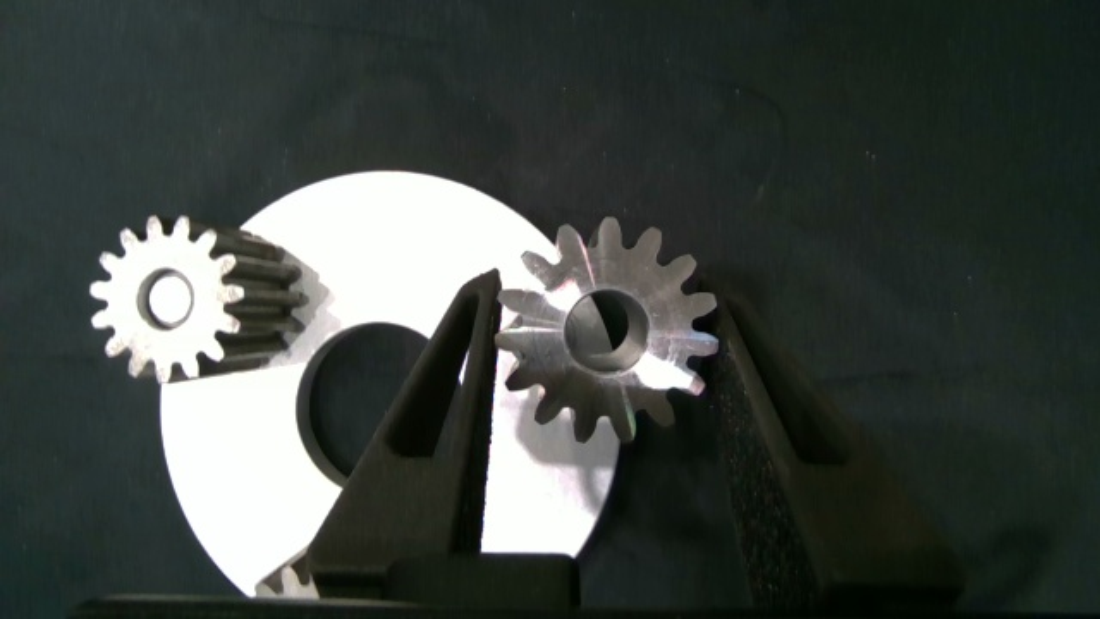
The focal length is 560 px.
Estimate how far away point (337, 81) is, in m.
0.170
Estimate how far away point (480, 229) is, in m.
0.156
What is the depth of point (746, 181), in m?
0.158
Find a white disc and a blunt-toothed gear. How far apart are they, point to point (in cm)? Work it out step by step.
White disc: pixel (396, 232), depth ~ 15.9 cm
Blunt-toothed gear: pixel (605, 377), depth ~ 10.8 cm
Gap across the image ~ 6.5 cm
Depth gap = 15.9 - 10.8 = 5.1 cm
Total distance = sqrt(gap across the image**2 + depth gap**2) = sqrt(6.5**2 + 5.1**2) = 8.3 cm
